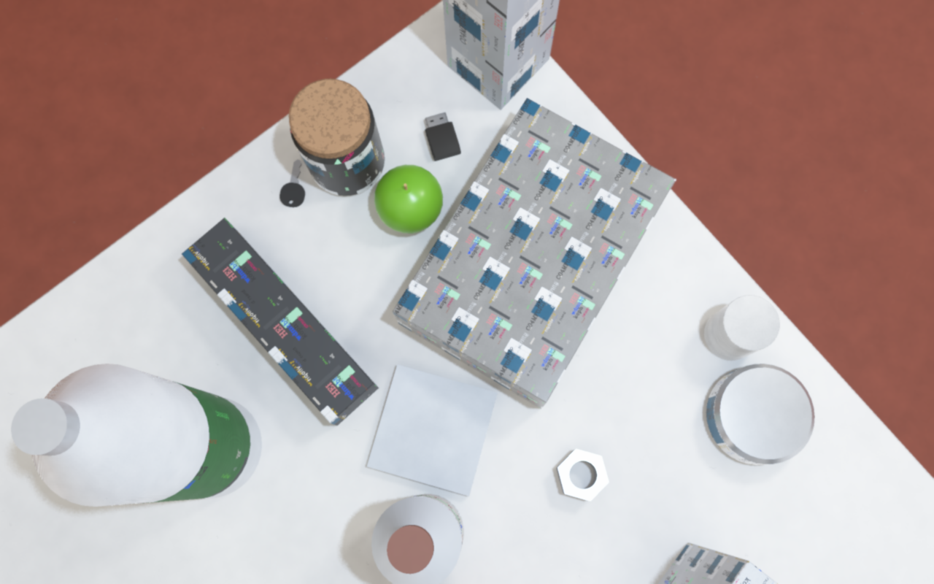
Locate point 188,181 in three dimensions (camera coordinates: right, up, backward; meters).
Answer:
(-0.545, 0.216, -1.704)

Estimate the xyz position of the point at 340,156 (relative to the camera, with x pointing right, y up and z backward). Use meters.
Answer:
(-0.105, 0.112, -0.723)

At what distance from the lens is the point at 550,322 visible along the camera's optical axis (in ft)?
2.385

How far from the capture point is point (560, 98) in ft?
2.739

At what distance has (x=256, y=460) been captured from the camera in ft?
2.483

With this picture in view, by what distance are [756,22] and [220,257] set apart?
1378 millimetres

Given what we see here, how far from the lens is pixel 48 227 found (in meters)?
1.688

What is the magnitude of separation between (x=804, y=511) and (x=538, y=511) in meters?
0.230

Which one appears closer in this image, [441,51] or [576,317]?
[576,317]

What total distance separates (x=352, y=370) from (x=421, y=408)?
0.071 meters

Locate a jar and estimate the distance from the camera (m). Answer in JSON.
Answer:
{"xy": [337, 136], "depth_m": 0.714}

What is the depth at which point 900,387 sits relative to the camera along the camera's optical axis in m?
1.604

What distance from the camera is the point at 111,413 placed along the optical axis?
507mm

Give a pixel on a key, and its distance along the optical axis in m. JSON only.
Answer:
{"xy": [292, 188], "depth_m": 0.816}

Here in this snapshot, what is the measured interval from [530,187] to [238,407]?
314mm

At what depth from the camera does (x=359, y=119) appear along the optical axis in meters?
0.717

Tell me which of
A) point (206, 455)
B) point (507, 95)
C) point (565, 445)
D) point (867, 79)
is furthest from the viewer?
point (867, 79)

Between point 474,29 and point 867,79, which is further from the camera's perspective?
point 867,79

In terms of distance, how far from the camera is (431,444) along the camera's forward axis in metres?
0.758
